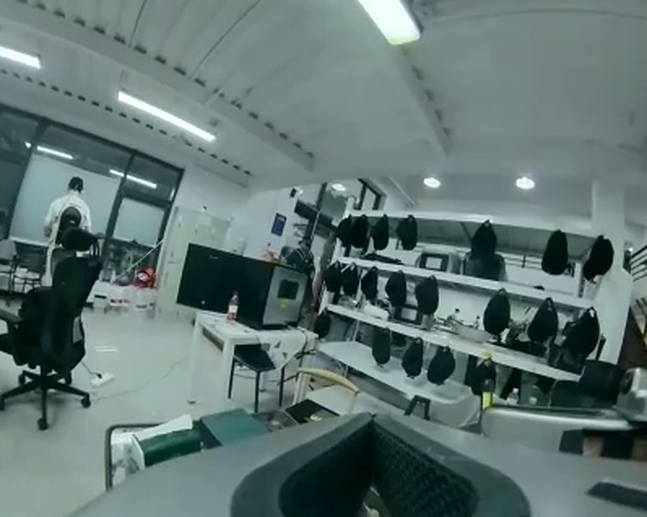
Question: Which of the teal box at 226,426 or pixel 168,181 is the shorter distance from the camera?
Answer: The teal box at 226,426

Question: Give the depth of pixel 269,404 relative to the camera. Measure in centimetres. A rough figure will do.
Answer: 192 centimetres

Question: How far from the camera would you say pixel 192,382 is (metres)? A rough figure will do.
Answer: 1.70 metres

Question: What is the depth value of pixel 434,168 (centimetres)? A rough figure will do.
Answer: 245 centimetres

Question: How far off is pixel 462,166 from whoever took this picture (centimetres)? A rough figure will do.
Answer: 224 centimetres

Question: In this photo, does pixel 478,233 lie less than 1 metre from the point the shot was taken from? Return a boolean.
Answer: False

